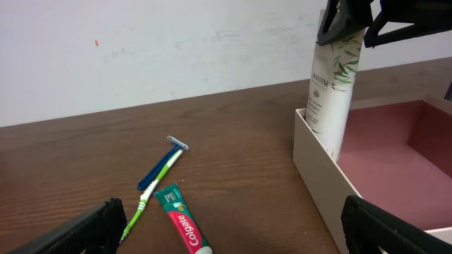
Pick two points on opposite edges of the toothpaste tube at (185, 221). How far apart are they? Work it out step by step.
Physical size ≈ 2.1 cm
Edges: (176, 227), (192, 218)
Size in the image = √((192 − 176)² + (227 − 218)²) = 18 px
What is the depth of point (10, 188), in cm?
38.1
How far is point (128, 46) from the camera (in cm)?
53.1
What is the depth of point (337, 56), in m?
0.228
